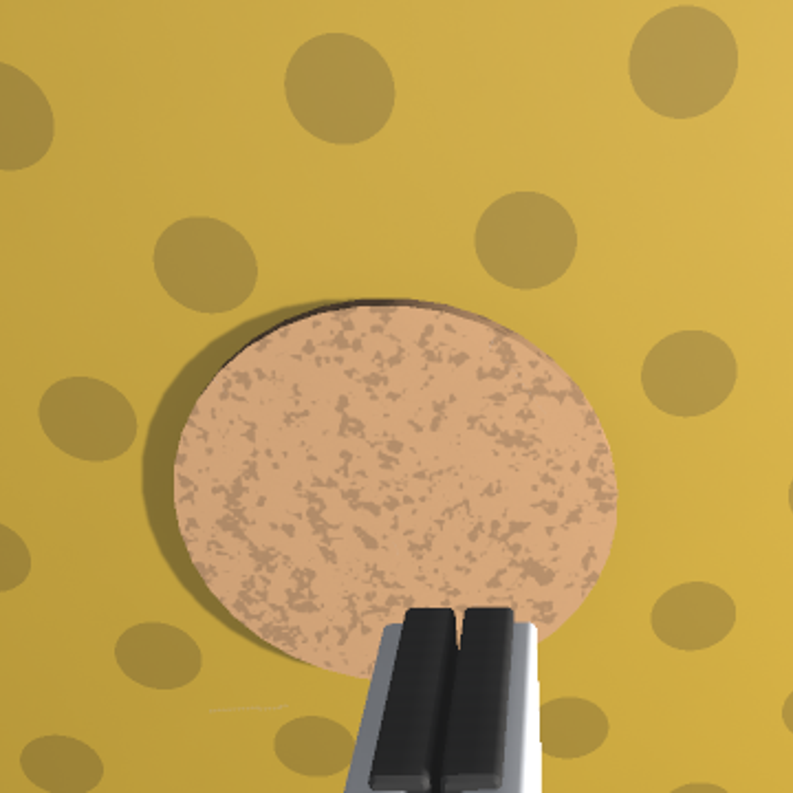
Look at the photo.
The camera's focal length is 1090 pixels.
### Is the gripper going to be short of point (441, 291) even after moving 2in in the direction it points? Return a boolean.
true

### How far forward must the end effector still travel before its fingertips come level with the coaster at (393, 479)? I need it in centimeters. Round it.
9cm forward.

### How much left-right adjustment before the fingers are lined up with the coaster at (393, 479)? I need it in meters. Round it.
Maybe 0.02m left.

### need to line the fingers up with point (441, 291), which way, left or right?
That's left.

